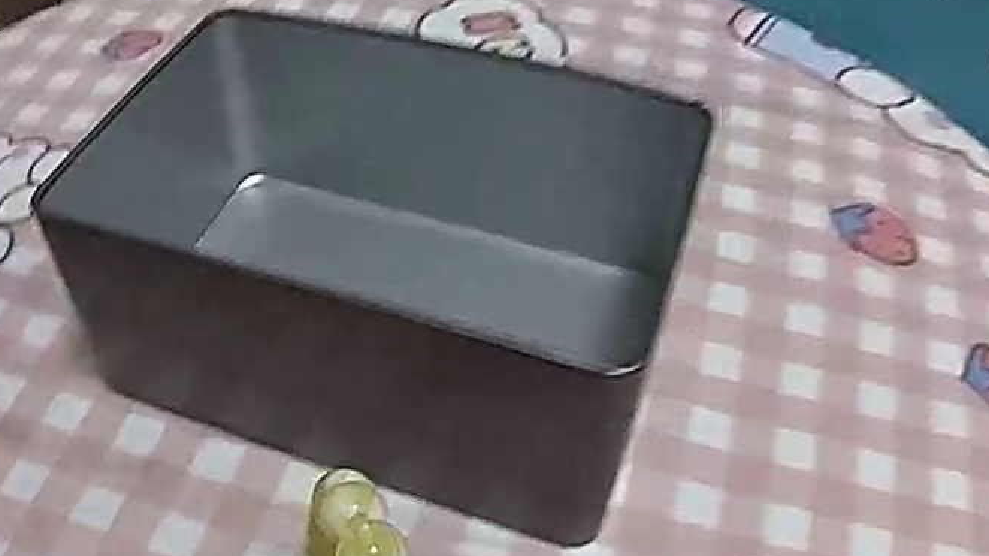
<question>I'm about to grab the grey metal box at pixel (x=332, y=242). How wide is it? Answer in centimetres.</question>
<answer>Close to 11.4 cm.</answer>
